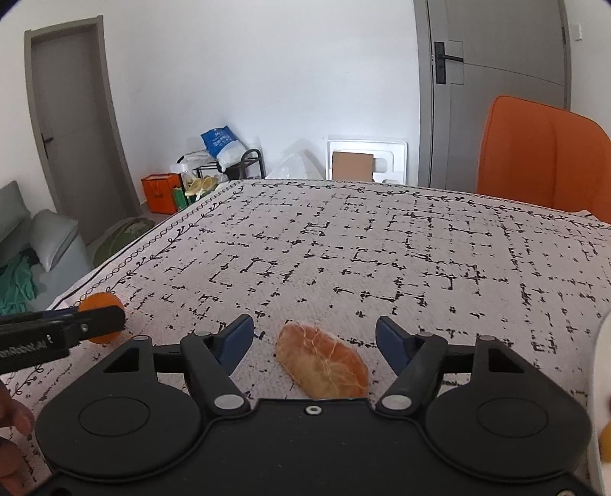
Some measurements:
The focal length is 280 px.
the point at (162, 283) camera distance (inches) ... 10
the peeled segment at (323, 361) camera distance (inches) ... 6
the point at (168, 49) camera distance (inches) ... 60
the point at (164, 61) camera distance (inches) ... 63
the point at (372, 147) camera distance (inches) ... 59
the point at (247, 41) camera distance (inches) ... 54
